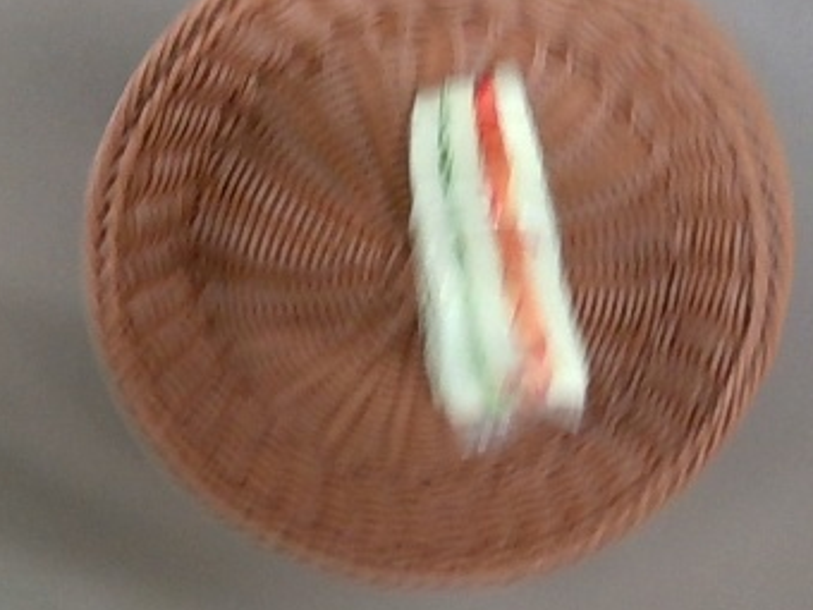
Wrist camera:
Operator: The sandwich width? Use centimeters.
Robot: 5.4 centimeters.
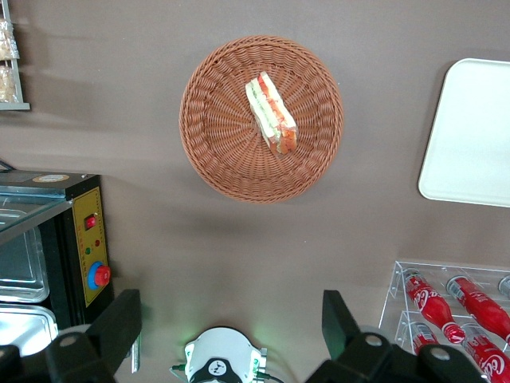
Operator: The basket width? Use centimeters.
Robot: 29.3 centimeters.
